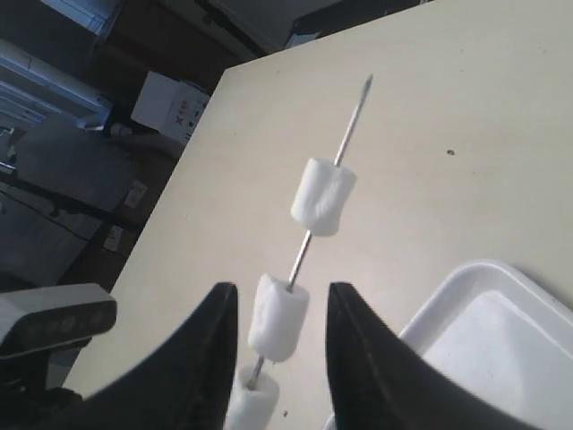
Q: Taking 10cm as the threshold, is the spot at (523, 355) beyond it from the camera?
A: Yes
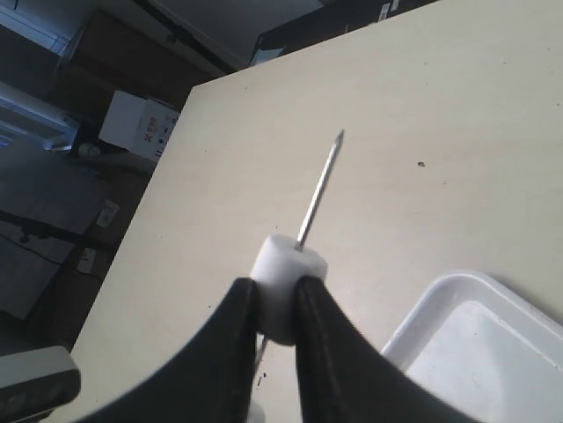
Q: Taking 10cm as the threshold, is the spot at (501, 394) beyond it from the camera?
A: Yes
